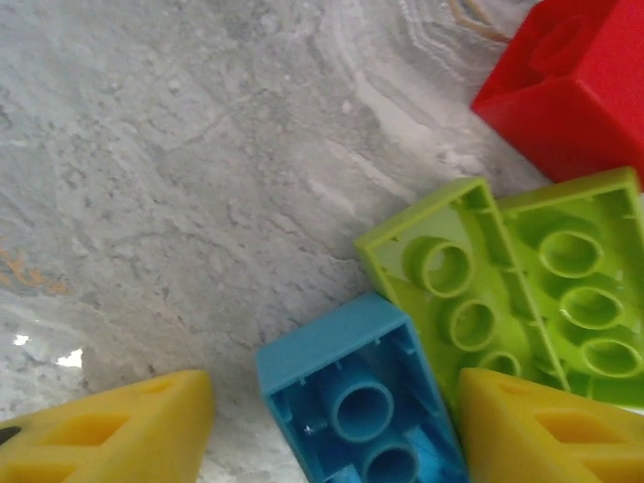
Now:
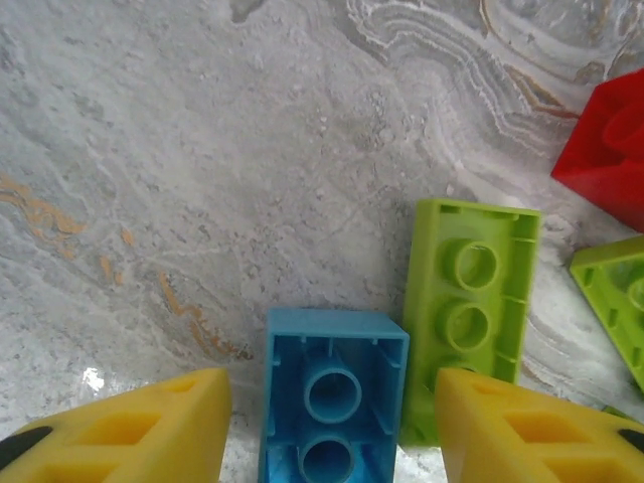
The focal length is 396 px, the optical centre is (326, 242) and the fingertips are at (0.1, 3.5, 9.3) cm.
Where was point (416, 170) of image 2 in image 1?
[304, 75]
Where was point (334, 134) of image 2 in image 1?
[199, 9]
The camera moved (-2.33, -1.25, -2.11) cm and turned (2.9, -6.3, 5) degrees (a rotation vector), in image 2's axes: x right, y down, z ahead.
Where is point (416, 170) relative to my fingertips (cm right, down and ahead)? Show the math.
Same point in image 1: (304, 75)
Lens distortion: small
Without the rotation = (304, 75) rotated by (-2.9, 6.3, -5) degrees = (334, 99)
Disparity in x = 334 − 416 = -82 px
Pixels from centre = 334 − 326 = 8 px
Depth = (focal length × move right − pixels from centre × move ahead) / disparity = (396 × (-2.33) − 8 × (-2.11)) / (-82) = (-922.68 − (-16.88)) / (-82) = -905.8 / (-82) = 11.0 cm
Right of the camera = (x − centre x) × depth / focal length = (416 − 326) × 11.0 / 396 = 2.5 cm
Down from the camera = (y − centre y) × depth / focal length = (170 − 242) × 11.0 / 396 = -2.0 cm
From the fingertips = (right, down, depth) − fingertips = (2.5, -2.0, 11.0) − (0.1, 3.5, 9.3) = (2.4, -5.5, 1.7) cm
Would the fingertips close on that exact spot? no
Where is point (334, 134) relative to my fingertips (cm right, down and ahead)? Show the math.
Same point in image 1: (199, 9)
Lens distortion: small
Without the rotation = (199, 9) rotated by (-2.9, 6.3, -5) degrees = (231, 51)
Disparity in x = 231 − 334 = -103 px
Pixels from centre = 231 − 326 = -95 px
Depth = (focal length × move right − pixels from centre × move ahead) / disparity = (396 × (-2.33) − (-95) × (-2.11)) / (-103) = (-922.68 − 200.45) / (-103) = -1123.13 / (-103) = 10.9 cm
Right of the camera = (x − centre x) × depth / focal length = (334 − 326) × 10.9 / 396 = 0.2 cm
Down from the camera = (y − centre y) × depth / focal length = (134 − 242) × 10.9 / 396 = -3.0 cm
From the fingertips = (right, down, depth) − fingertips = (0.2, -3.0, 10.9) − (0.1, 3.5, 9.3) = (0.1, -6.5, 1.6) cm
Would the fingertips close on that exact spot? no
